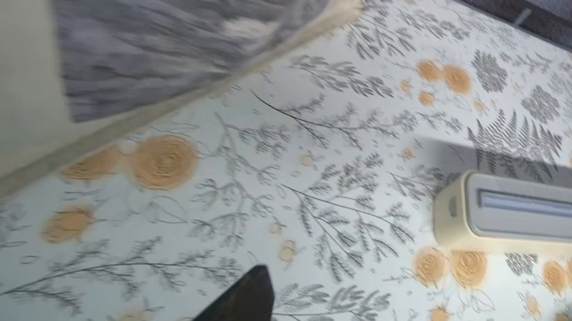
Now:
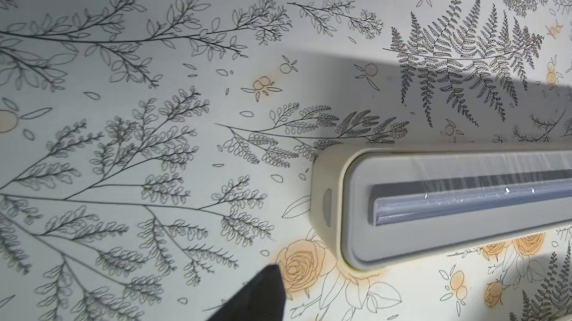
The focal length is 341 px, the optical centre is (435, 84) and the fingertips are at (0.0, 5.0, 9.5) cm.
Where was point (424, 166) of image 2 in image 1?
[503, 184]
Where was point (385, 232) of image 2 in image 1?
[488, 214]
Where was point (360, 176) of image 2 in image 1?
[472, 182]
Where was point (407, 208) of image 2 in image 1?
[498, 203]
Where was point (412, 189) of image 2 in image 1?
[499, 193]
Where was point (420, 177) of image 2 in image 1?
[502, 189]
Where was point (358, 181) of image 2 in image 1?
[471, 185]
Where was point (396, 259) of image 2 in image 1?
[495, 232]
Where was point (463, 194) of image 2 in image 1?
[528, 201]
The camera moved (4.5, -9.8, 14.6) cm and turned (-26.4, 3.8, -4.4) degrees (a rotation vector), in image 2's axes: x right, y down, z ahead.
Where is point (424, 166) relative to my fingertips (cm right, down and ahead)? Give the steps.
Same point in image 1: (503, 184)
Lens distortion: small
Corrected for the turn = (503, 184) rotated by (26.4, -3.8, 4.4) degrees = (476, 27)
Parallax in y = 27 - 166 = -139 px
Pixels from centre = 27 - 84 = -57 px
Depth = (focal length * move down - pixels from centre * move ahead) / parallax = (341 * (-9.8) - (-57) * 14.6) / (-139) = (-3341.8 - (-832.2)) / (-139) = -2509.6 / (-139) = 18.1 cm
Right of the camera ≈ -0.6 cm
Down from the camera ≈ 4.0 cm
From the fingertips = (right, down, depth) - fingertips = (-0.6, 4.0, 18.1) - (0.0, 5.0, 9.5) = (-0.6, -1.0, 8.6) cm
Between the fingers? no
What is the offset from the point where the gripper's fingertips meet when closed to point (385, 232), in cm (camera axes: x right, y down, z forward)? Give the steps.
Same point in image 1: (488, 214)
Lens distortion: small
Corrected for the turn = (488, 214) rotated by (26.4, -3.8, 4.4) degrees = (459, 53)
Parallax in y = 53 - 232 = -179 px
Pixels from centre = 53 - 84 = -31 px
Depth = (focal length * move down - pixels from centre * move ahead) / parallax = (341 * (-9.8) - (-31) * 14.6) / (-179) = (-3341.8 - (-452.6)) / (-179) = -2889.2 / (-179) = 16.1 cm
Right of the camera ≈ -2.4 cm
Down from the camera ≈ 6.5 cm
From the fingertips = (right, down, depth) - fingertips = (-2.4, 6.5, 16.1) - (0.0, 5.0, 9.5) = (-2.4, 1.5, 6.6) cm
Between the fingers? no
